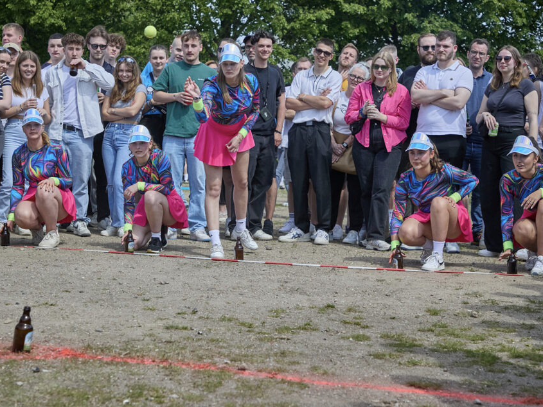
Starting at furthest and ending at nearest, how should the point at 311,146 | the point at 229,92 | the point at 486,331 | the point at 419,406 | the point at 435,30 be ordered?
the point at 435,30, the point at 311,146, the point at 229,92, the point at 486,331, the point at 419,406

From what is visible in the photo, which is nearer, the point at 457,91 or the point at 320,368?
the point at 320,368

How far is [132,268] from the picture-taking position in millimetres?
14681

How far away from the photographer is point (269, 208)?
2219cm

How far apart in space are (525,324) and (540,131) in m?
8.39

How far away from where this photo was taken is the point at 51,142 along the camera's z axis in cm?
1989

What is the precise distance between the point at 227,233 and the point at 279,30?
36.9 m

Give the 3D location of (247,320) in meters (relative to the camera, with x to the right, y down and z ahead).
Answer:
(-0.16, 0.78, 10.80)

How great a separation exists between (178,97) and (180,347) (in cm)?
1028

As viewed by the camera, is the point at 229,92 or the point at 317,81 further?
the point at 317,81

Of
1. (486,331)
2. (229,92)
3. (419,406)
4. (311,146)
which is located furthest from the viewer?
(311,146)

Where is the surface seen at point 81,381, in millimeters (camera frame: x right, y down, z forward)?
(-916, 858, 7854)

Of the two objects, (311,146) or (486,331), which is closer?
(486,331)

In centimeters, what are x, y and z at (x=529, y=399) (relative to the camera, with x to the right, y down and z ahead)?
(123, 93, 773)

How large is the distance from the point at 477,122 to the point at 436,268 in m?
3.24

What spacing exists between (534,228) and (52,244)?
16.5ft

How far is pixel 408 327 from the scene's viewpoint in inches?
426

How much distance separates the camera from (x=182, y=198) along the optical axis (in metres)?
17.9

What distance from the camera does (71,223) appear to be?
800 inches

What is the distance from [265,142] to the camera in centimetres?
1949

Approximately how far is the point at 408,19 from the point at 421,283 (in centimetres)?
4163

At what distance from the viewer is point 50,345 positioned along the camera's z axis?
29.8ft

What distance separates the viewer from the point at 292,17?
5959 cm
